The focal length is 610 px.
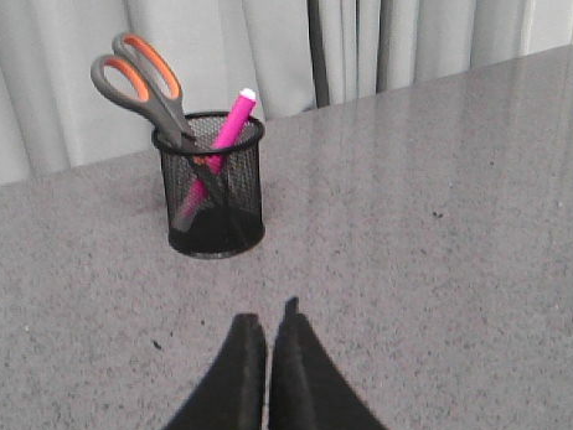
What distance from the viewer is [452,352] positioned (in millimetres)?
389

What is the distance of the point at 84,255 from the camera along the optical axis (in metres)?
0.50

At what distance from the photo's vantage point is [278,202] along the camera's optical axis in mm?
568

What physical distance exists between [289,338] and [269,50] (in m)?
0.69

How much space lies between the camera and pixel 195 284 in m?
0.46

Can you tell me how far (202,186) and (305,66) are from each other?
1.245 feet

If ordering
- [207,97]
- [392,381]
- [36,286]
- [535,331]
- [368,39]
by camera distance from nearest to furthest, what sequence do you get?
1. [392,381]
2. [535,331]
3. [36,286]
4. [207,97]
5. [368,39]

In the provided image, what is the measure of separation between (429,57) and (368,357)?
629mm

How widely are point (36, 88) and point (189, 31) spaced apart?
169 mm

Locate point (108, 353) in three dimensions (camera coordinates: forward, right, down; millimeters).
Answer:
(396, -114, 89)

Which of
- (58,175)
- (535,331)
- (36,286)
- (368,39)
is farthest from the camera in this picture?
(368,39)

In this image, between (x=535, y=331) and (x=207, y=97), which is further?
(x=207, y=97)

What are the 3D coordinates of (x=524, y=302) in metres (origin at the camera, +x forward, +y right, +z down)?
(0.430, 0.162, 0.060)

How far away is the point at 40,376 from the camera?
38.0cm

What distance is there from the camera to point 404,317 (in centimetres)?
41.9

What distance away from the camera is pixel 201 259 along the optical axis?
0.48m

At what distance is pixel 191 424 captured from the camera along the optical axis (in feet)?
0.25

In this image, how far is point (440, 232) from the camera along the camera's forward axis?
51.4cm

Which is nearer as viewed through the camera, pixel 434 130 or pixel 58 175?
pixel 58 175

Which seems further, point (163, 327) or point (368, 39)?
point (368, 39)

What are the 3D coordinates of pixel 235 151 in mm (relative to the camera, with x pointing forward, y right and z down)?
(454, -39, -47)

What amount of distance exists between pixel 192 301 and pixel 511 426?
218mm

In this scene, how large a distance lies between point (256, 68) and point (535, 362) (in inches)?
19.77
